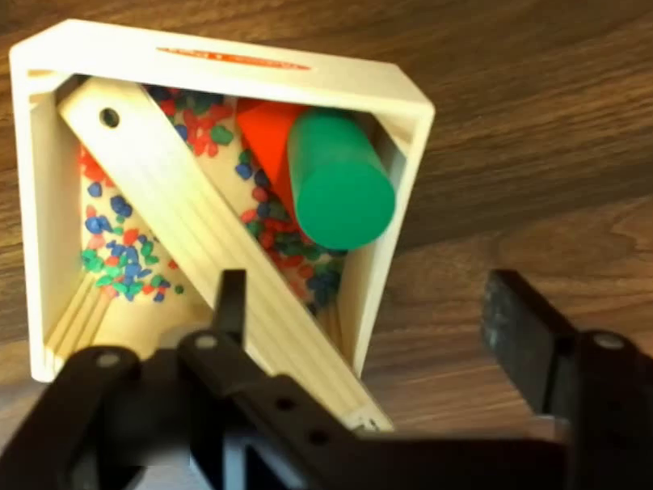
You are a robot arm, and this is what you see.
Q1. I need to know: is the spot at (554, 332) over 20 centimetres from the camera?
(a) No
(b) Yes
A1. (a) No

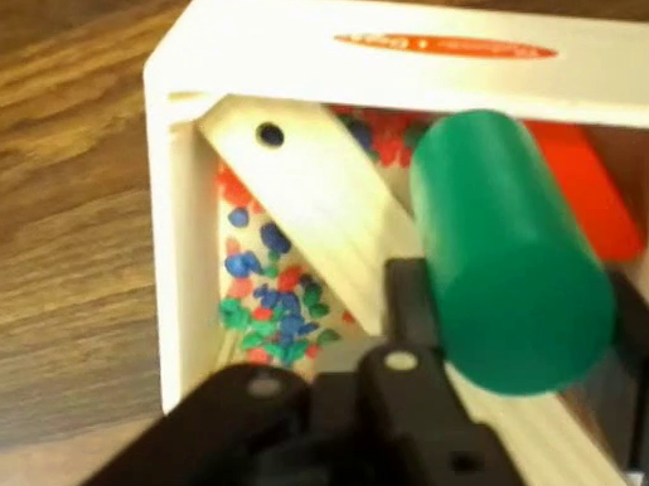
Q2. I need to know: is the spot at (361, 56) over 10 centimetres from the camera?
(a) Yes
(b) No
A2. (a) Yes

